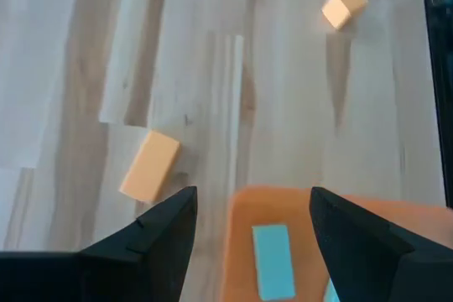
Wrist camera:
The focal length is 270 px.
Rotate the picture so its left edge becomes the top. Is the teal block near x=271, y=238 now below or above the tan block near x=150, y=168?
below

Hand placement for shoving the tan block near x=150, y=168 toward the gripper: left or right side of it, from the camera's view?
left

